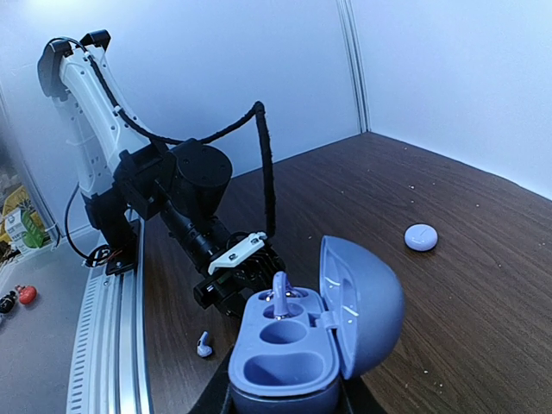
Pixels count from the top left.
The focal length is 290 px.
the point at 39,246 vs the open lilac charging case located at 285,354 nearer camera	the open lilac charging case located at 285,354
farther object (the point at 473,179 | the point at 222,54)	the point at 222,54
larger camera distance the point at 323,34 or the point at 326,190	the point at 323,34
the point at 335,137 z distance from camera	91 centimetres
